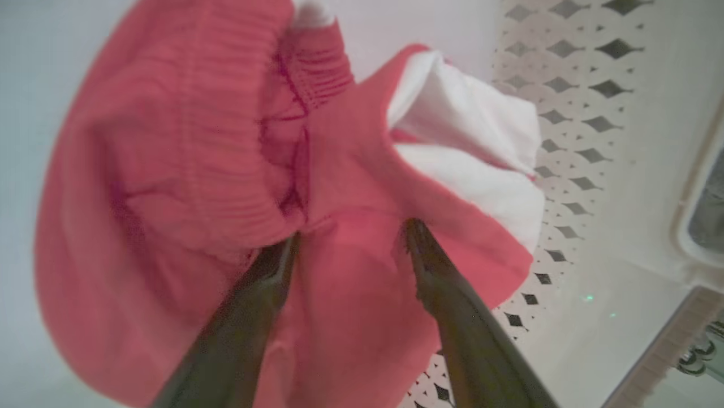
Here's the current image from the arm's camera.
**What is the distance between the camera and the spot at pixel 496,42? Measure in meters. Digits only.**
0.205

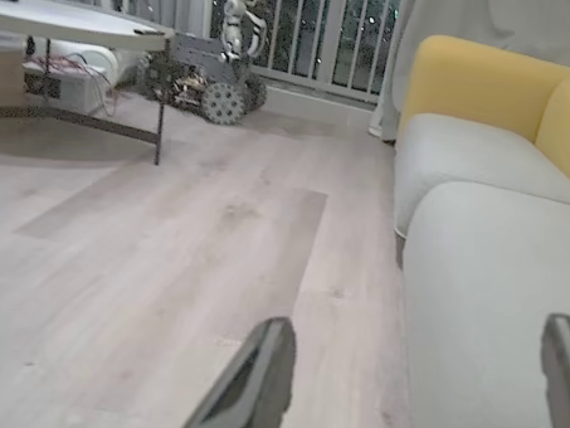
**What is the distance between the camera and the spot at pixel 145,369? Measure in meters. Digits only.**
1.280

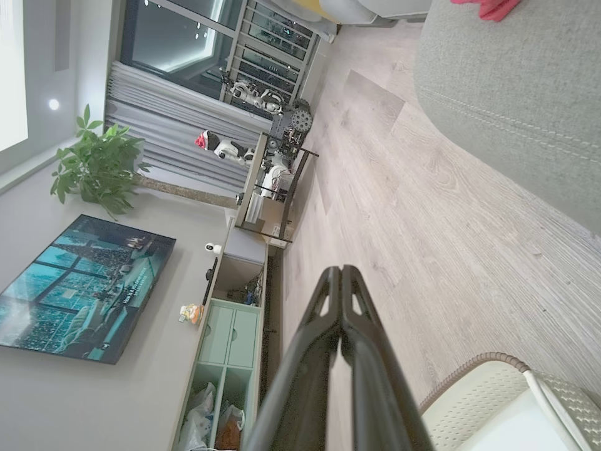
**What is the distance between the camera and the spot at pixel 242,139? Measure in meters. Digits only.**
3.772

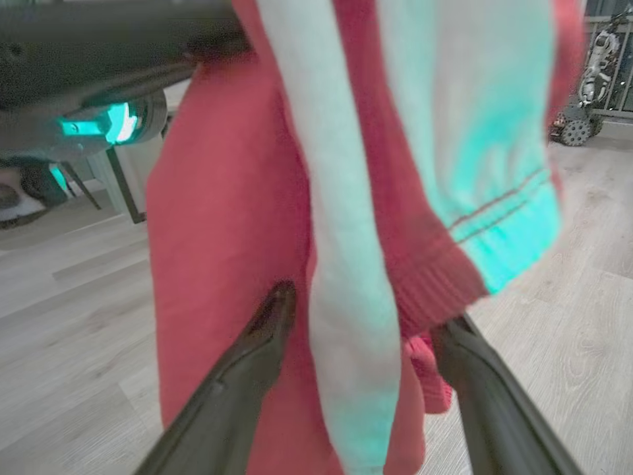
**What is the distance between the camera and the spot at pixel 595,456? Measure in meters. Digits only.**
0.529

